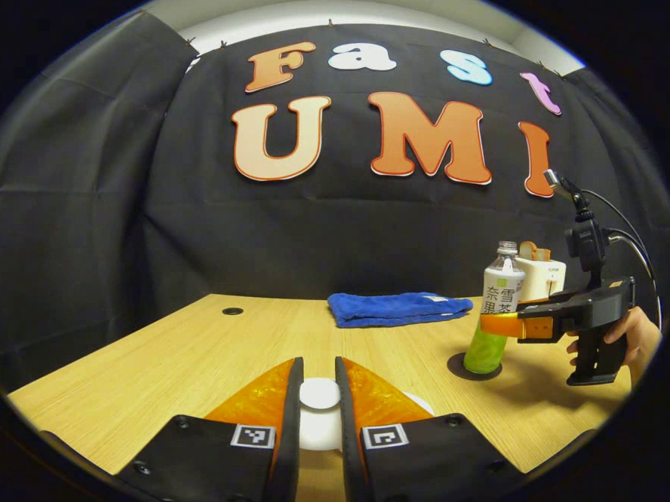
What depth does the camera see the white teacup lid at (319, 427) at?
(A) 5.2 in (B) 9.0 in (C) 3.0 in
Answer: C
What depth does the camera see pixel (342, 142) at?
(A) 25.6 in (B) 65.1 in (C) 40.8 in
Answer: A
What depth does the camera see pixel (482, 310) at?
(A) 11.9 in (B) 8.4 in
Answer: A
What depth does the camera see pixel (124, 275) at?
(A) 43.5 in (B) 20.9 in
Answer: B
What depth does the camera see pixel (380, 374) at?
(A) 7.8 in (B) 13.1 in
Answer: B
What depth does the camera see pixel (179, 295) at?
(A) 29.0 in (B) 18.8 in (C) 12.2 in
Answer: A
